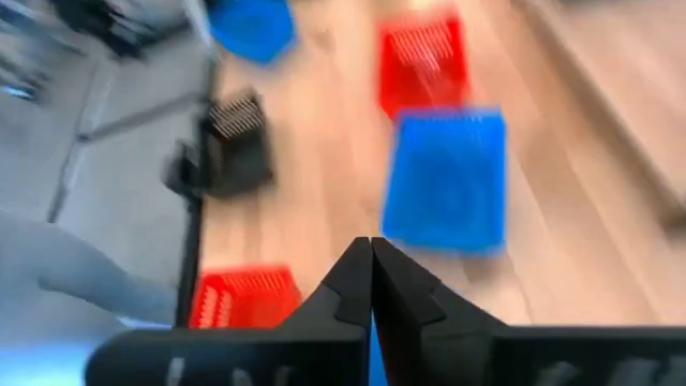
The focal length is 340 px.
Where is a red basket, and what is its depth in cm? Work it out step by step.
Location: (249, 298)
Endpoints: (195, 297), (300, 297)
Span in pixels = 300 - 195 = 105 px
Actual span: about 11.5 cm
Distance from the camera = focal length * actual span / span in pixels = 340 * 11.5 / 105 = 37.2 cm
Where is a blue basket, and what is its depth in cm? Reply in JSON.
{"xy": [444, 210], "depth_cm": 34.9}
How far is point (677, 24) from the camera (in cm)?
34.0
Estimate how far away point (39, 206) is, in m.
2.143
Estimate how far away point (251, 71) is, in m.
0.611
